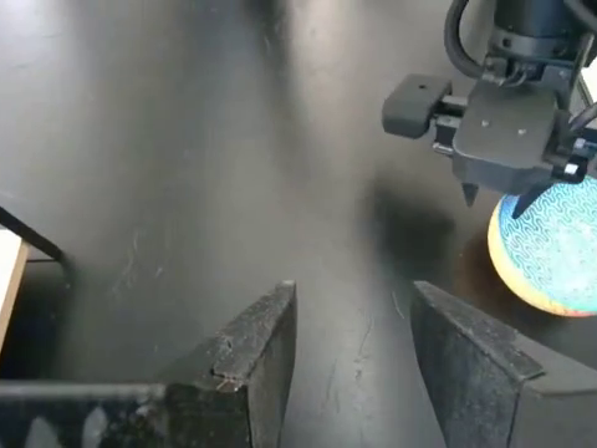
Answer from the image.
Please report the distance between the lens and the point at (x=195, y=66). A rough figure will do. ~44 centimetres
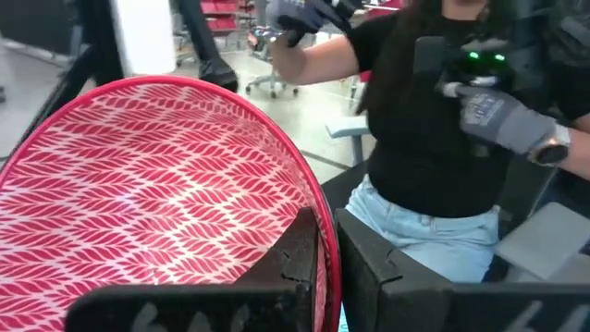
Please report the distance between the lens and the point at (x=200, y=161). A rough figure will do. ~12 centimetres
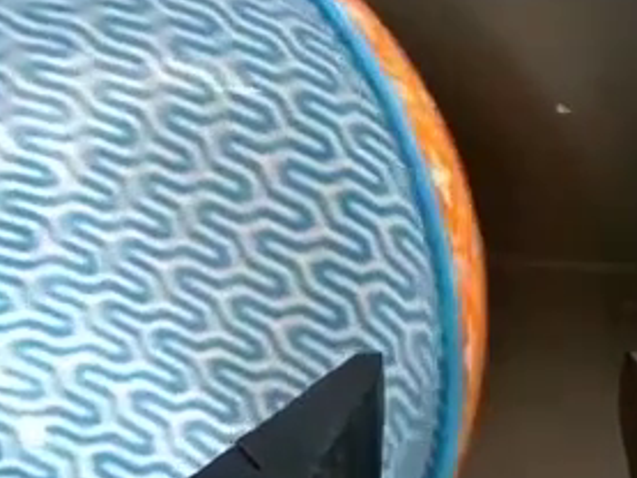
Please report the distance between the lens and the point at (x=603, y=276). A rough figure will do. ~12 centimetres
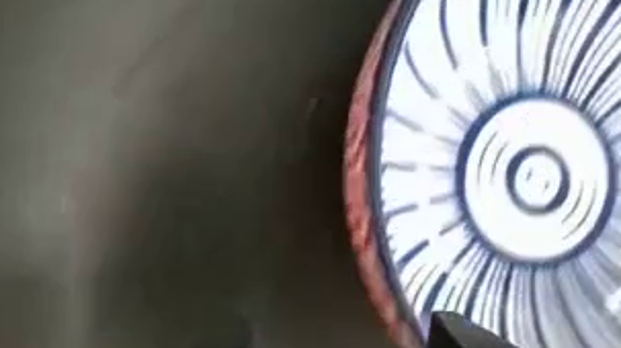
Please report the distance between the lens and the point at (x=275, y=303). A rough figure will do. ~16 centimetres
